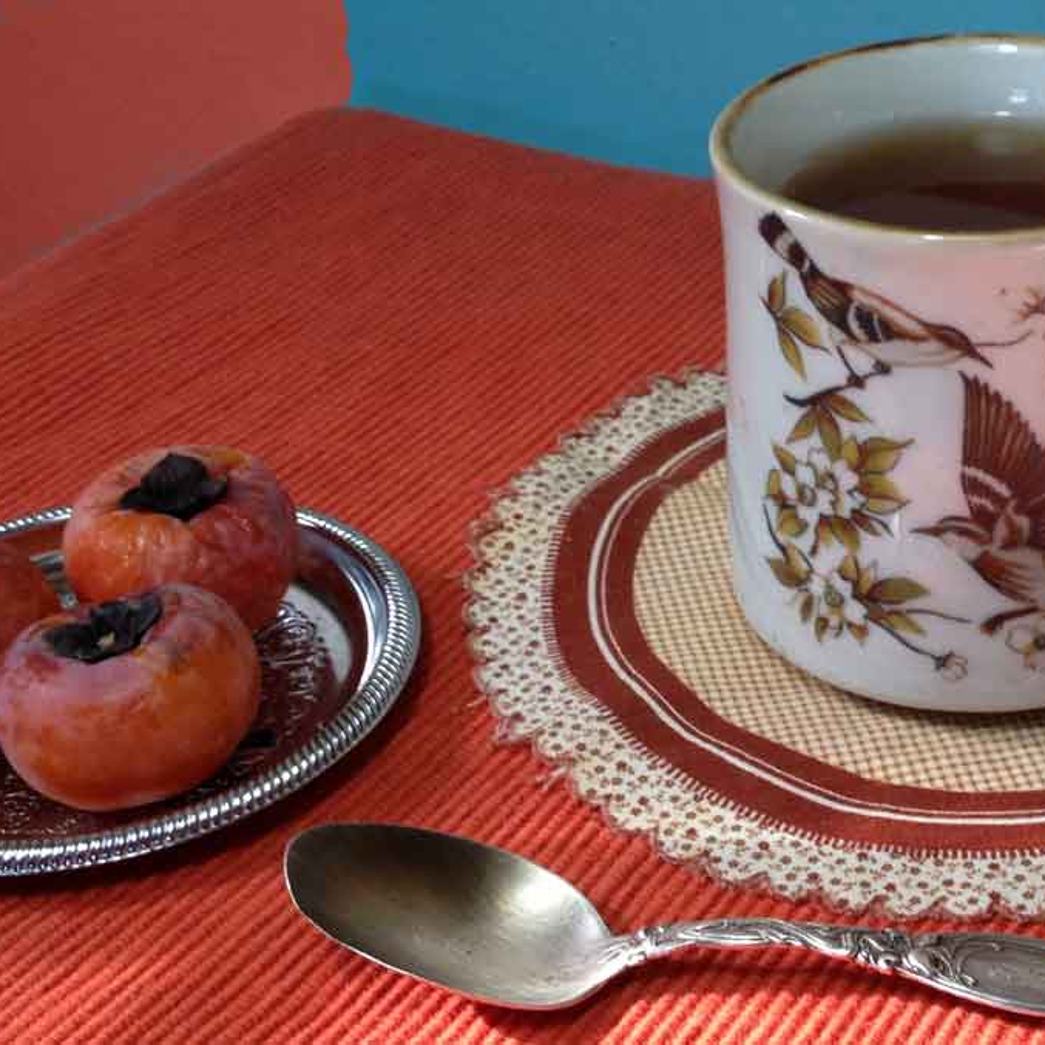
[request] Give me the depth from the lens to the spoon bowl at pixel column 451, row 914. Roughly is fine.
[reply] About 42 cm from the camera.
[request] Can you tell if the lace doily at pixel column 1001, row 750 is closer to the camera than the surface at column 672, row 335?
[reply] yes
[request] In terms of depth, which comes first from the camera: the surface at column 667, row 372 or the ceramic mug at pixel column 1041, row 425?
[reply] The ceramic mug at pixel column 1041, row 425, I think.
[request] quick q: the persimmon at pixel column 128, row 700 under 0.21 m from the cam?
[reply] no
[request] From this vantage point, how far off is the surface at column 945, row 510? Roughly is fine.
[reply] I'd say 43 cm.
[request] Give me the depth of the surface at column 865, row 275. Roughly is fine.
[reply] The camera is 42 cm from the surface at column 865, row 275.
